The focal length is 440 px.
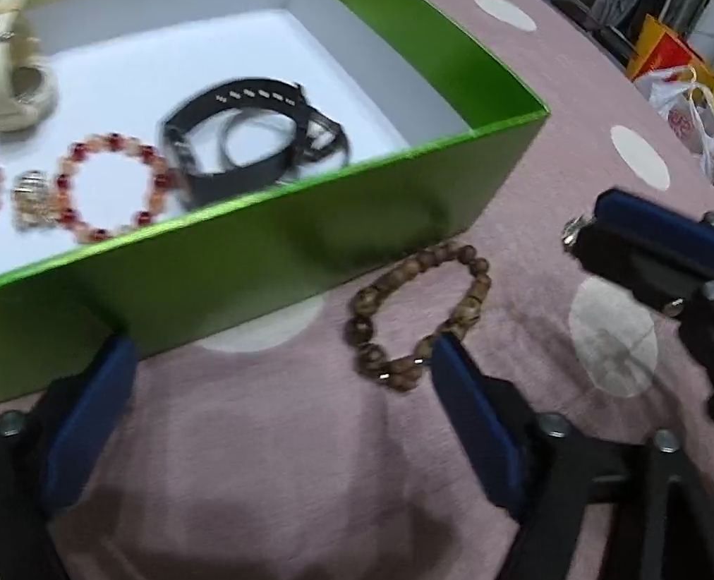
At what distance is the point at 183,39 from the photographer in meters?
0.214

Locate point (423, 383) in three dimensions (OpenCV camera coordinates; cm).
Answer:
(2.6, 3.6, 16.3)

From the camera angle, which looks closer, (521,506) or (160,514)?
(521,506)

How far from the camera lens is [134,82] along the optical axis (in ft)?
0.621

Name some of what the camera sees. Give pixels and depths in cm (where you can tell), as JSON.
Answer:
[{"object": "black watch", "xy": [252, 145], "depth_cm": 18.9}, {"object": "cream watch", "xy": [10, 82]}, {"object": "green box", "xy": [210, 257], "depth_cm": 9.9}, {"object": "brown wooden bead bracelet", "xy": [415, 315]}, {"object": "red bead bracelet", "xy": [113, 188]}]

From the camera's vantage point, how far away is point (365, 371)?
0.155m

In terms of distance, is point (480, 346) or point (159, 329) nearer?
point (159, 329)

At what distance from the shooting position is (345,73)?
23.0cm

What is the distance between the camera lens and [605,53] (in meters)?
1.510

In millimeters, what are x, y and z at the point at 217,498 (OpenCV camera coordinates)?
(-42, 70, 125)

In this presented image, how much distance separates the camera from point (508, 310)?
0.187m

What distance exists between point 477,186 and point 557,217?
0.322 feet

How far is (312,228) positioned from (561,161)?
0.210m

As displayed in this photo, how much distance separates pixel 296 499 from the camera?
0.132 m

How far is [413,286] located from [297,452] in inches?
3.19

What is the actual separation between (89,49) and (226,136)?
0.120m

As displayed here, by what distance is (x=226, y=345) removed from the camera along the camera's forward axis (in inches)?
5.85

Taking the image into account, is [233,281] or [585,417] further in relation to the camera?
[585,417]
